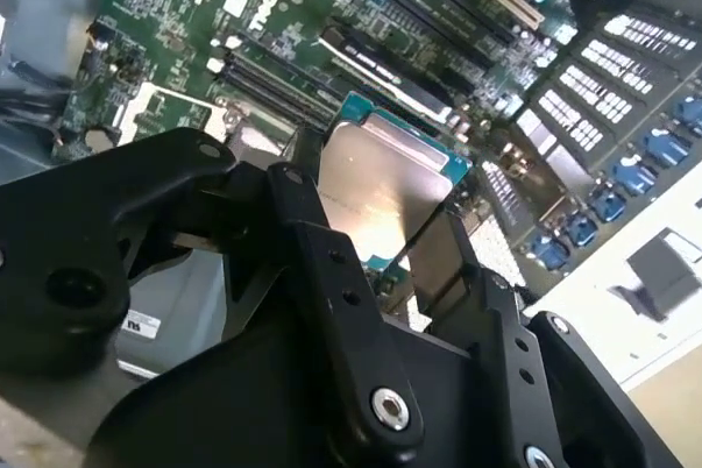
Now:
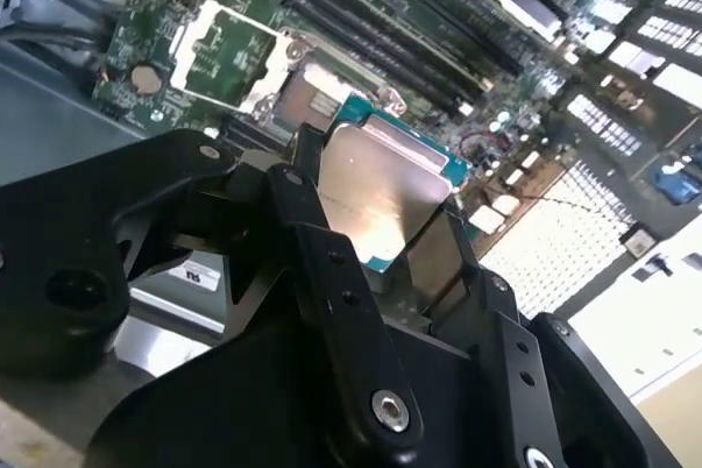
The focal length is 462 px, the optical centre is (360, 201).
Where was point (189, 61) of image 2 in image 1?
[132, 130]
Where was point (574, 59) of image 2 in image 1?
[466, 138]
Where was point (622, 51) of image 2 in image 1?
[526, 118]
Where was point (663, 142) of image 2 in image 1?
[538, 215]
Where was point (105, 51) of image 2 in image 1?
[61, 116]
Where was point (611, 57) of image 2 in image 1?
[519, 122]
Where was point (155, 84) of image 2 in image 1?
[107, 145]
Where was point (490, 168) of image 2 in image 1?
hidden
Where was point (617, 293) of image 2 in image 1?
hidden
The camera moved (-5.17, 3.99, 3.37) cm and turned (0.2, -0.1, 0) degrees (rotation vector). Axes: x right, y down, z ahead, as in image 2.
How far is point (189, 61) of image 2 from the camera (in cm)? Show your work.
Match in image 1: (132, 130)
Lens distortion: small
With the camera's turn undone = (132, 130) rotated by (-0.2, 0.1, 0) degrees = (133, 132)
Disparity in y = 132 - 61 = 71 px
Pixels from centre = 132 - 201 = -69 px
Depth = (focal length × move down - pixels from centre × move ahead) / disparity = (462 × 3.99 - (-69) × 3.37) / 71 = (1843.38 - (-232.53)) / 71 = 2075.91 / 71 = 29.2 cm
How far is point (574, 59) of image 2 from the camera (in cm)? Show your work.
Match in image 1: (466, 138)
Lens distortion: small
With the camera's turn undone = (466, 138) rotated by (-0.2, 0.1, 0) degrees = (467, 140)
Disparity in x = 467 - 574 = -107 px
Pixels from centre = 467 - 360 = 107 px
Depth = (focal length × move right - pixels from centre × move ahead) / disparity = (462 × (-5.17) - 107 × 3.37) / (-107) = (-2388.54 - 360.59) / (-107) = -2749.13 / (-107) = 25.7 cm
